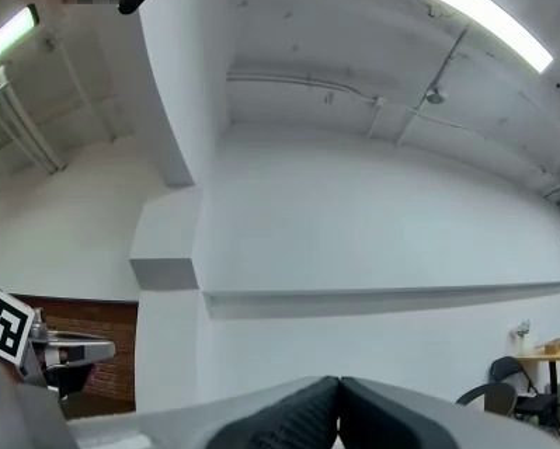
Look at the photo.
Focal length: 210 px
In camera coordinates, the surface at [305, 362] has a depth of 1.17 meters.
The surface at [240, 150] sits deeper in the scene than the surface at [187, 110], by 0.67 meters.
The surface at [459, 146] is at a depth of 1.96 meters.
Checking the surface at [239, 160] against the surface at [390, 379], the farther from the camera turns out to be the surface at [239, 160].
The z-distance from the camera to the surface at [313, 194] is 1.67 meters.
The vector from the surface at [187, 110] to the surface at [313, 194] has a length of 1.02 meters.
